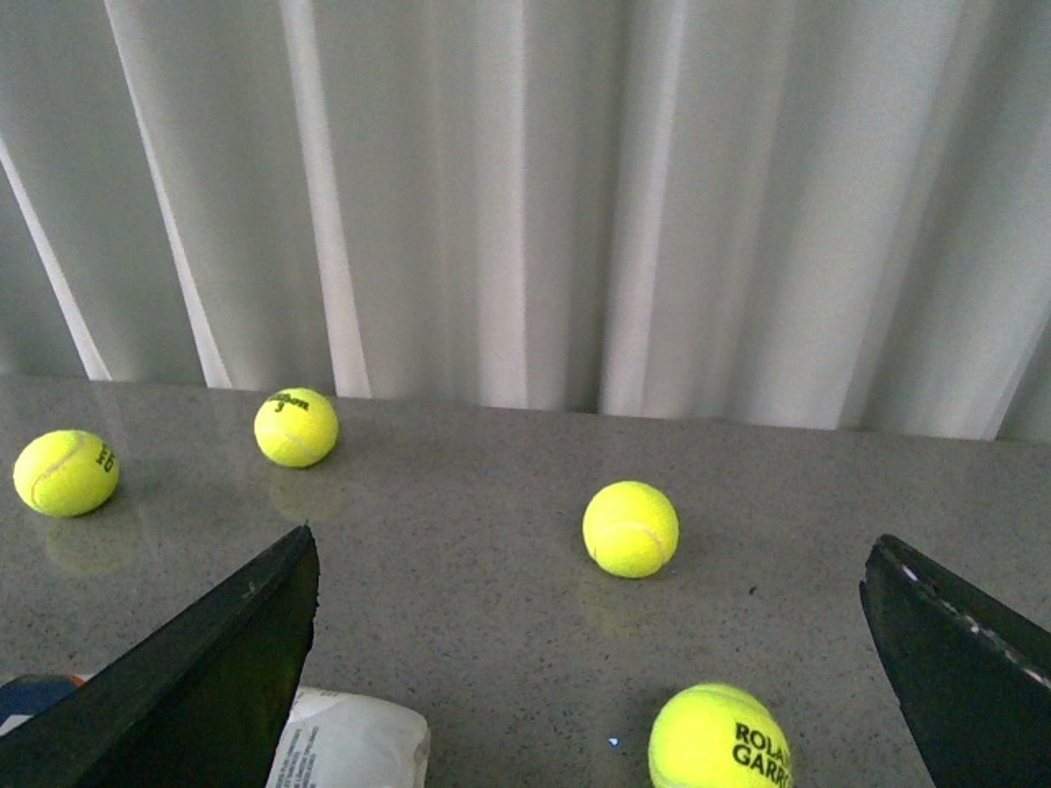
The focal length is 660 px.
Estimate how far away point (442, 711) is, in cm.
37.7
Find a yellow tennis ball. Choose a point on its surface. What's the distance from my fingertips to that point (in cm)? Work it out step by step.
Where the fingertips would meet: pixel (577, 548), depth: about 10.0 cm
Yellow tennis ball: pixel (716, 737), depth: about 29.8 cm
Forward = object depth - fingertip depth = 29.8 - 10.0 = 19.8 cm
Right of the fingertips: about 7.9 cm
Down from the fingertips: about 13.2 cm
Distance = sqrt(forward^2 + right^2 + down^2) = sqrt(19.8^2 + 7.9^2 + 13.2^2) = 25.1 cm
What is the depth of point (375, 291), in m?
0.63
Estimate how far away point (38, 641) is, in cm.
41.5
